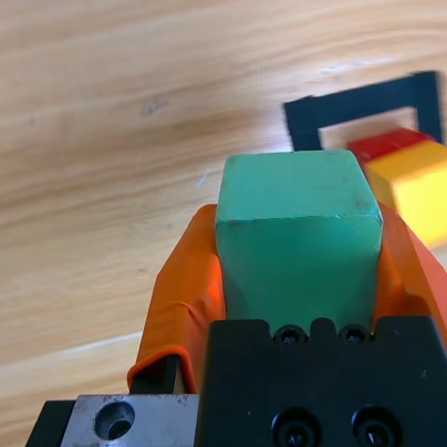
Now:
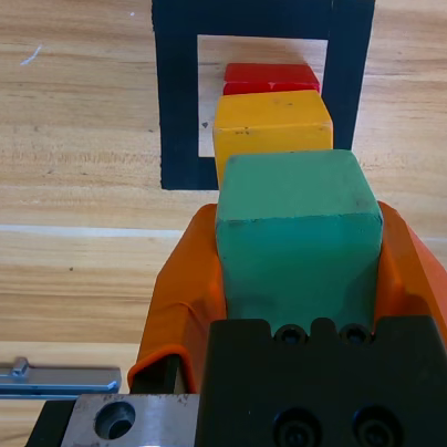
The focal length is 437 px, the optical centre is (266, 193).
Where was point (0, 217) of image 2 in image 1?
hidden
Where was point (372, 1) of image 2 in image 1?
[437, 71]
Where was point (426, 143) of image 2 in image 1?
out of view
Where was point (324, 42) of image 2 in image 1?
[410, 108]
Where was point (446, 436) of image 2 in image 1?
on the gripper
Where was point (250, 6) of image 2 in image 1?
[353, 98]
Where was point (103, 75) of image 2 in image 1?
hidden
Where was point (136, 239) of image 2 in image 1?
hidden
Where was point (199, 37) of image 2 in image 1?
[320, 129]
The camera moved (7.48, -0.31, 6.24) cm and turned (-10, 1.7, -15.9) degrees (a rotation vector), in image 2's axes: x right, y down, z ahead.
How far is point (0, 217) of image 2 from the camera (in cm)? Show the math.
Match in image 1: hidden, so can't triangulate
Estimated depth ≈ 24.6 cm
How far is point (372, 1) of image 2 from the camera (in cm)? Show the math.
Match in image 1: (437, 71)
Lens distortion: small
With the camera's turn undone = (437, 71) rotated by (10, -1.7, 15.9) degrees = (470, 41)
Shift in x = 470 − 372 = 98 px
Pixels from centre = 470 − 266 = 204 px
Depth = (focal length × move right − pixels from centre × move ahead) ÷ shift = (437 × 7.48 − 204 × 6.24) ÷ 98 = (3268.76 − 1272.96) ÷ 98 = 1995.8 ÷ 98 = 20.4 cm
